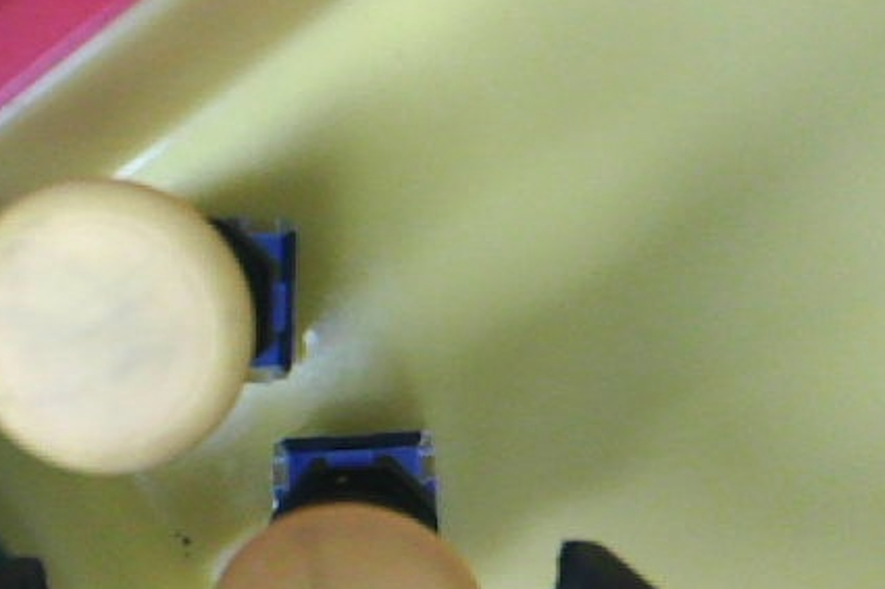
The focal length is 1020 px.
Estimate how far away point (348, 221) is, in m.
0.205
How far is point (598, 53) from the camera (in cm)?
19.8
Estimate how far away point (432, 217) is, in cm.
20.4
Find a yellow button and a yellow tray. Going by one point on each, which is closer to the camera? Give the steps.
Yellow button: pixel (105, 321), depth ≈ 13.3 cm
Yellow tray: pixel (609, 144), depth ≈ 19.9 cm
Compare the depths: 13.3 < 19.9
Closer: yellow button
